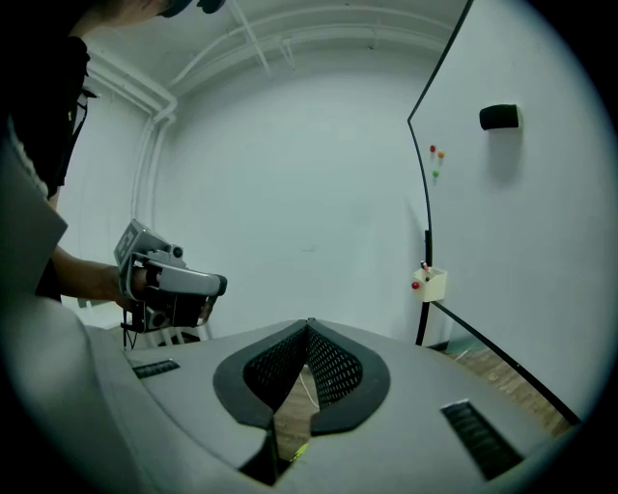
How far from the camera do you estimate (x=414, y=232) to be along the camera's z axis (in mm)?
948

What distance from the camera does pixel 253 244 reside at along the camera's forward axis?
3.707 feet

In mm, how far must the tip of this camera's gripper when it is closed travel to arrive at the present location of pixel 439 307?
667

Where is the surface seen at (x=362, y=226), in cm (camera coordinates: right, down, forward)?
(37.8, -13.6, 100.4)

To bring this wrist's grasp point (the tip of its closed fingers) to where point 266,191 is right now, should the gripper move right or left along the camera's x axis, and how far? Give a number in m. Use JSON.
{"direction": "left", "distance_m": 0.339}

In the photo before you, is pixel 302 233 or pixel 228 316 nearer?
pixel 302 233

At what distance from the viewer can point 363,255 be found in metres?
1.013

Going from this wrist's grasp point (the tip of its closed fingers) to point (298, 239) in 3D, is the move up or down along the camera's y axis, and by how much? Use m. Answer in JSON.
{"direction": "up", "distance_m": 0.094}

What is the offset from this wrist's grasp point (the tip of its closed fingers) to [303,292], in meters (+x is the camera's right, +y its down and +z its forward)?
(-0.039, 0.313, 0.982)

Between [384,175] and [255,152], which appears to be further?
[255,152]

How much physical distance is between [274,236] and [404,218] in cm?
98.2

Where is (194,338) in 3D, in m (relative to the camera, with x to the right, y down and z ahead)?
(-1.400, 1.134, 1.322)

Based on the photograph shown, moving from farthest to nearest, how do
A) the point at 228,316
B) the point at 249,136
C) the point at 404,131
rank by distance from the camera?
the point at 228,316 > the point at 249,136 > the point at 404,131

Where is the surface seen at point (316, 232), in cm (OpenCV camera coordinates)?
(4.8, -9.6, 105.4)

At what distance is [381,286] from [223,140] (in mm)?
1941

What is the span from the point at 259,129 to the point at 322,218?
1.011 meters

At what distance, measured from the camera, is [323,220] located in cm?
104.2

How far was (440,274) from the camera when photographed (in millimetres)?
433

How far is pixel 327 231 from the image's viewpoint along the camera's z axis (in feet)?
3.418

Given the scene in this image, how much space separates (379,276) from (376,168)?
2.650 ft

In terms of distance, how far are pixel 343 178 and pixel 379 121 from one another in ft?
2.104

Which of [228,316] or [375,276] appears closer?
[375,276]

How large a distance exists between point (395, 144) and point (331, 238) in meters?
0.931

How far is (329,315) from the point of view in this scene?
106.6 cm

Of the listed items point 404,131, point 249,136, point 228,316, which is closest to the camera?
point 404,131

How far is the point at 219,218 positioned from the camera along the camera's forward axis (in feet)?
3.839

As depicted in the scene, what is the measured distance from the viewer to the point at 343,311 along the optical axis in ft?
3.446
